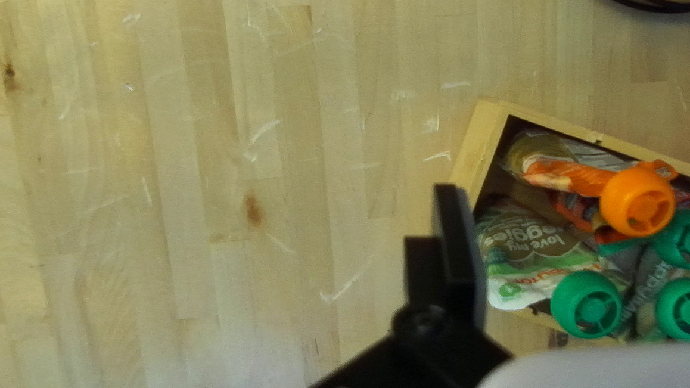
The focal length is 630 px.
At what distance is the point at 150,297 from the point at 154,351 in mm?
42

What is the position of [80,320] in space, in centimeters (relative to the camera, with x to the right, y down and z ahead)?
(-18.4, 8.9, 45.0)

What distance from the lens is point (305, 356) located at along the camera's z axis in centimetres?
46.8

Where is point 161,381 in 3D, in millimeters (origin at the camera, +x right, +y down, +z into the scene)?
(-133, 136, 464)

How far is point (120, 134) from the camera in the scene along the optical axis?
0.425 meters

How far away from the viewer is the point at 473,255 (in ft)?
0.435

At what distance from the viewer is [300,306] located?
1.507ft

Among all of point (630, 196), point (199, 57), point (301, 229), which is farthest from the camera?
point (301, 229)

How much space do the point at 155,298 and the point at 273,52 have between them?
191 mm

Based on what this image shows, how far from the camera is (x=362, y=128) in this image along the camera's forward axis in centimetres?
43.5

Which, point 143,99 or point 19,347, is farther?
point 19,347

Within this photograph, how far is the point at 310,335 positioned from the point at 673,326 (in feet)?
0.830

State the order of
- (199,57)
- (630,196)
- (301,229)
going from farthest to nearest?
(301,229) > (199,57) > (630,196)

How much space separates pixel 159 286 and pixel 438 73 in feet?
0.804

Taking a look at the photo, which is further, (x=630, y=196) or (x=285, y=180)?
(x=285, y=180)

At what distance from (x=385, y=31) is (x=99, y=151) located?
206 millimetres

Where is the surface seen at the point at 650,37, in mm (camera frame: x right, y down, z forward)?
(219, -112, 434)

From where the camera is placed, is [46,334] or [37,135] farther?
[46,334]

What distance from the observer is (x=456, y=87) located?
0.433 meters

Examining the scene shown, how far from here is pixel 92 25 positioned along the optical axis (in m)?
0.409

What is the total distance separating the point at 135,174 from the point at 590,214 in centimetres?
29.4

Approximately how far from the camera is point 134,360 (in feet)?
1.507

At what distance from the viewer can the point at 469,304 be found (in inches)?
4.72
